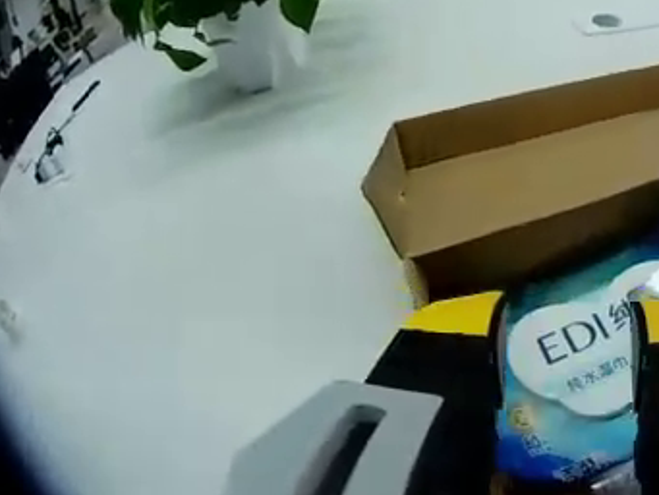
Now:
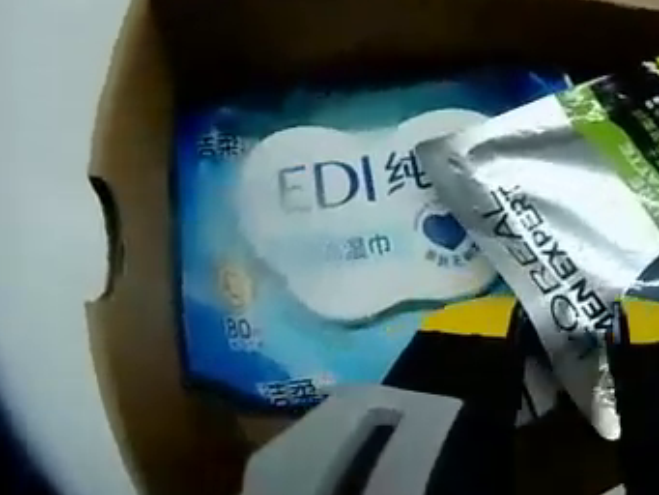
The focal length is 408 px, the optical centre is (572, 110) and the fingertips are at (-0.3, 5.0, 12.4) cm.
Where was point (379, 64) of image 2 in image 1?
[578, 251]
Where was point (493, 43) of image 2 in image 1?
[652, 212]
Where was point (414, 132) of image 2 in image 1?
[621, 287]
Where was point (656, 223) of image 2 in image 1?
out of view
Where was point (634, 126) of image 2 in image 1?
out of view
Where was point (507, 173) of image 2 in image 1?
out of view
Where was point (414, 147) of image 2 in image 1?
[625, 297]
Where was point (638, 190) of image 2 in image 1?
out of view
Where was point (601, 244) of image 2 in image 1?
out of view
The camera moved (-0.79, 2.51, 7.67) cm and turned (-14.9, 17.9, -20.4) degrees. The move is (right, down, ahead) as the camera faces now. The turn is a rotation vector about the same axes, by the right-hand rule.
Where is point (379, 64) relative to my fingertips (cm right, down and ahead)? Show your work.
Same point in image 1: (578, 251)
Lens distortion: too large to triangulate
Depth by eye ≈ 14.3 cm
Right of the camera ≈ -7.4 cm
Down from the camera ≈ -1.7 cm
From the fingertips = (right, down, depth) − fingertips = (-7.4, -1.7, 14.3) − (-0.3, 5.0, 12.4) = (-7.1, -6.7, 1.9) cm
Between the fingers? no
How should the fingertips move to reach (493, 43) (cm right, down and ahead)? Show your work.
Same point in image 1: (652, 212)
Lens distortion: too large to triangulate
Depth by eye ≈ 15.9 cm
Right of the camera = (x − centre x) × depth / focal length = (493 − 572) × 15.9 / 408 = -3.1 cm
Down from the camera = (y − centre y) × depth / focal length = (43 − 110) × 15.9 / 408 = -2.6 cm
From the fingertips = (right, down, depth) − fingertips = (-3.1, -2.6, 15.9) − (-0.3, 5.0, 12.4) = (-2.8, -7.6, 3.5) cm
Between the fingers? no
